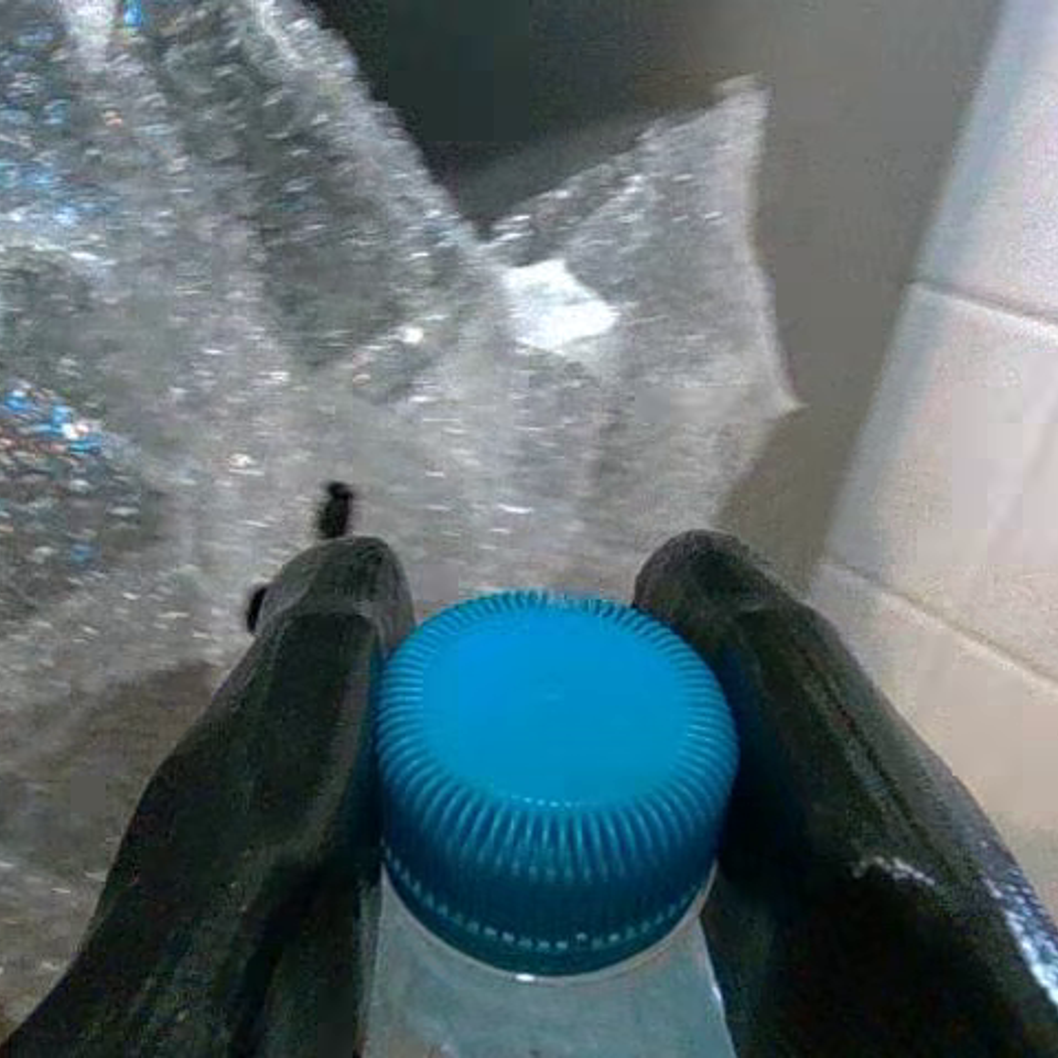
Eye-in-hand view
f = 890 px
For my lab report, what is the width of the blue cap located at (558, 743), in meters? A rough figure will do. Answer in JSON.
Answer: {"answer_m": 0.03}
